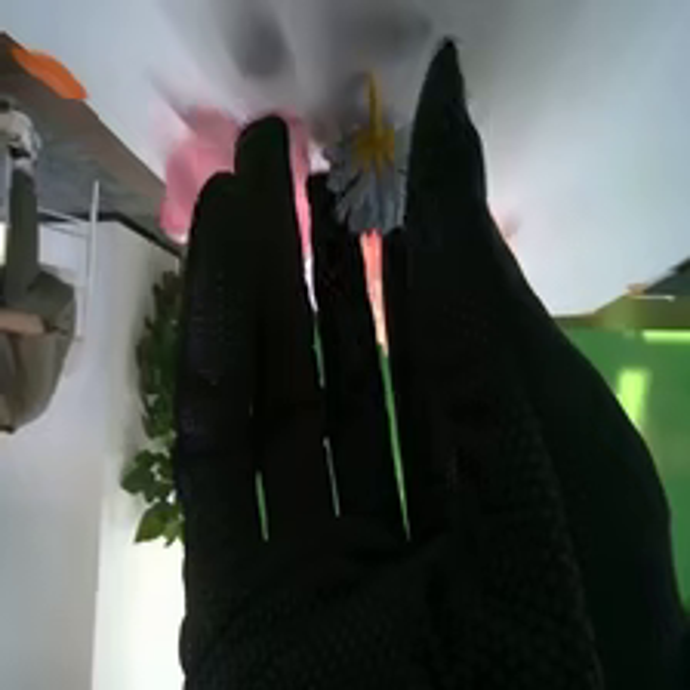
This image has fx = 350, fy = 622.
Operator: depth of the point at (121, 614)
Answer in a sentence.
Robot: The camera depth at the point at (121, 614) is 254cm.
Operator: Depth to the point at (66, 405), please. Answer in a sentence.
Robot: Relative to the camera, the point at (66, 405) sits at a depth of 243cm.
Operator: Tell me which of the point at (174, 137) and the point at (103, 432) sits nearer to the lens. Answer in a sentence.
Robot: Weighing the point at (174, 137) against the point at (103, 432) for camera distance, the nearer is the point at (174, 137).
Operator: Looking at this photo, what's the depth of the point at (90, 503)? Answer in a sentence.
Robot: The distance between the lens and the point at (90, 503) is 240cm.
